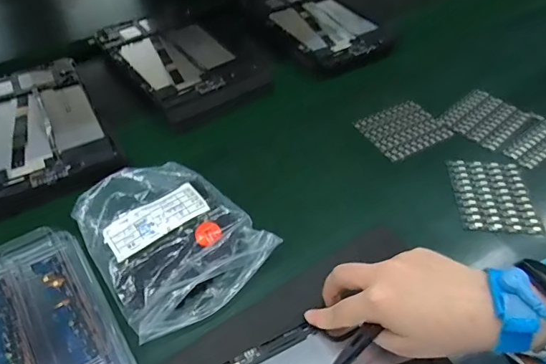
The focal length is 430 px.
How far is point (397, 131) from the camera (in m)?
0.535
